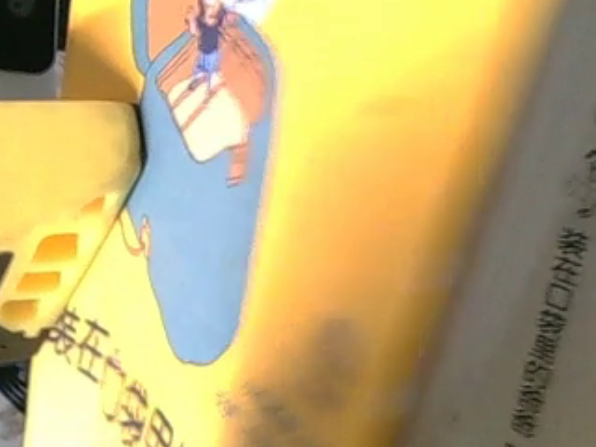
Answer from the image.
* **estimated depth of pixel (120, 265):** 14 centimetres.
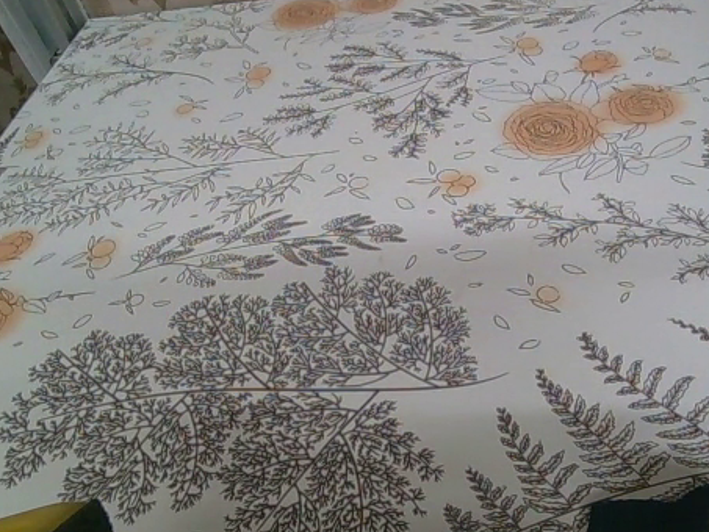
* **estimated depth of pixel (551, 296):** 20 centimetres.
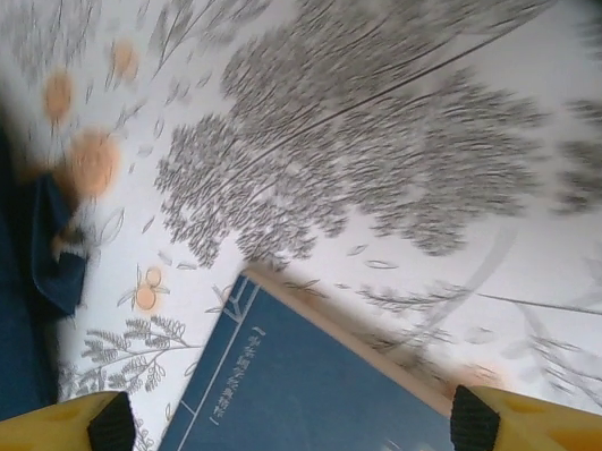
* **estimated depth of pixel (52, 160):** 22 centimetres.
